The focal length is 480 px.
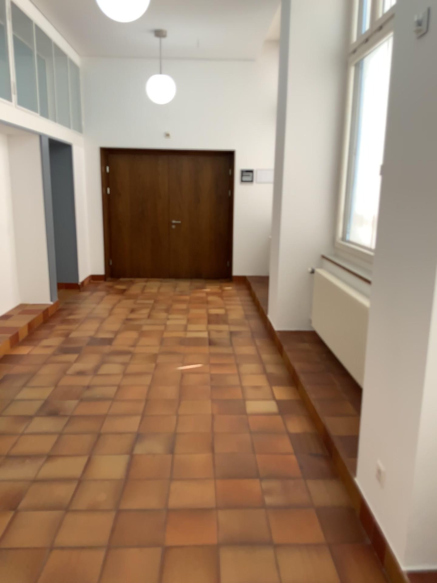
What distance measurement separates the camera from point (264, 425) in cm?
324

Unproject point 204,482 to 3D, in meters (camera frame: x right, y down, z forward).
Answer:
(-0.07, 1.08, 2.59)

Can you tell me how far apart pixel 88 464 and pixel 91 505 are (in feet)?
1.21

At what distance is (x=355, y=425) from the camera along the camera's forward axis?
3037mm

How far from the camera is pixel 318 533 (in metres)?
2.22

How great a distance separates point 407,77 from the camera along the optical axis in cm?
184

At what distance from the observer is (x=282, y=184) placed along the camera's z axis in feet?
15.8

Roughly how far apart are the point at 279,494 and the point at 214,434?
2.31 feet

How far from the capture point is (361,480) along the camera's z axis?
2.33m

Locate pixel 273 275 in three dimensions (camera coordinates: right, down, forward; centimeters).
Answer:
(58, -10, 496)

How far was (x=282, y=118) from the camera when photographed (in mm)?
4672

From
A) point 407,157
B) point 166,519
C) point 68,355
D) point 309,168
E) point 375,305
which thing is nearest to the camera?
point 407,157

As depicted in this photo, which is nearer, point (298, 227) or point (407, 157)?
point (407, 157)

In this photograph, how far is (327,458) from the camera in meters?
2.87

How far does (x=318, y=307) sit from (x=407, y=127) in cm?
284

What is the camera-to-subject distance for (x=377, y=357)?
2.07 meters

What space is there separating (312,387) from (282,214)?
194 centimetres

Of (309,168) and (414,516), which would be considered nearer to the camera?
(414,516)

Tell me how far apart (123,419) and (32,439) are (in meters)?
0.59

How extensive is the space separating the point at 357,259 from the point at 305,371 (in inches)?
45.1

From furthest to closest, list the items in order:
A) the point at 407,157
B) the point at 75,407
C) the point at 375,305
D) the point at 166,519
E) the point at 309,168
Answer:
the point at 309,168, the point at 75,407, the point at 166,519, the point at 375,305, the point at 407,157

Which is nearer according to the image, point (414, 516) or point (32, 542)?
point (414, 516)

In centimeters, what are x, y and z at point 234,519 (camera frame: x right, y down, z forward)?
(8, 114, 231)
